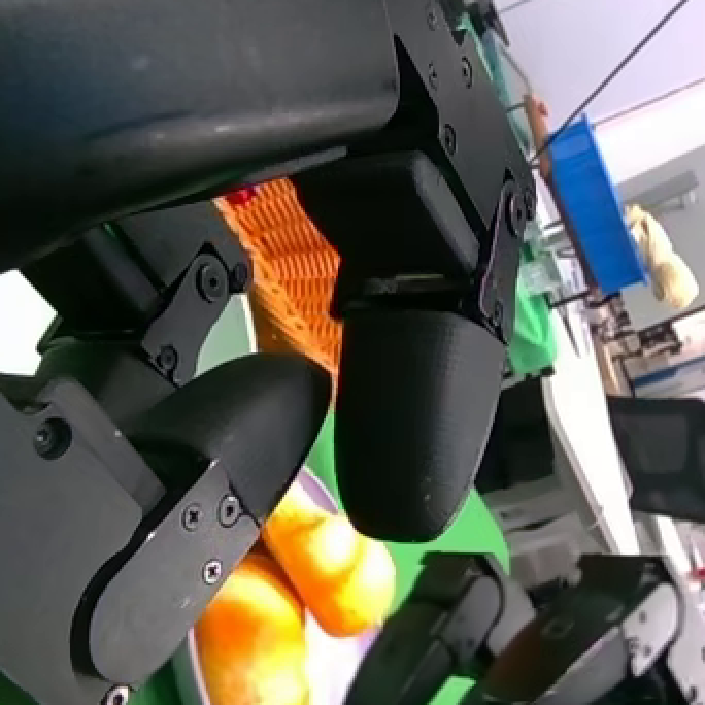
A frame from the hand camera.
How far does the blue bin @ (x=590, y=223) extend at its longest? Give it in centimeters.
25.7 cm

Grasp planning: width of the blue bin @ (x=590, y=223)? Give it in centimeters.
8.4 cm

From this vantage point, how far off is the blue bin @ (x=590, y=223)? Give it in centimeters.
117.8 cm

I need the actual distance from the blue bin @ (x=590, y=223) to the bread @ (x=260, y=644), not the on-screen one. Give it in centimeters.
92.4 cm

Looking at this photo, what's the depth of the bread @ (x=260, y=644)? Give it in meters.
0.373 m

